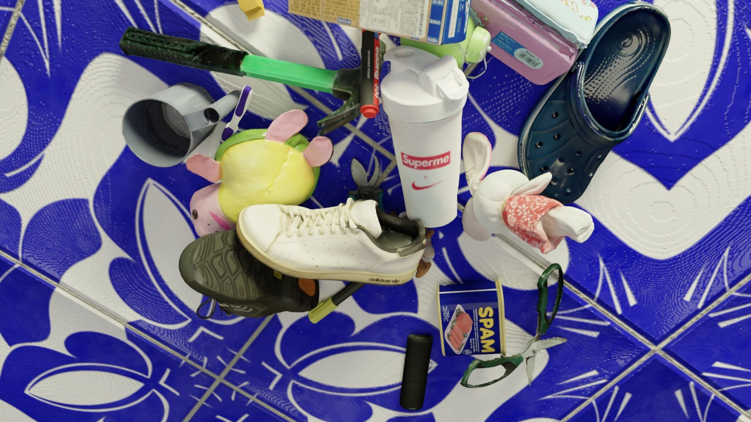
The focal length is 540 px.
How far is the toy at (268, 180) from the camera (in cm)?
70.9
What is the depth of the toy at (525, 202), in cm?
65.7
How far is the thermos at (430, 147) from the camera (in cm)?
64.1
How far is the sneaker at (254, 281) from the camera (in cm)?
74.1
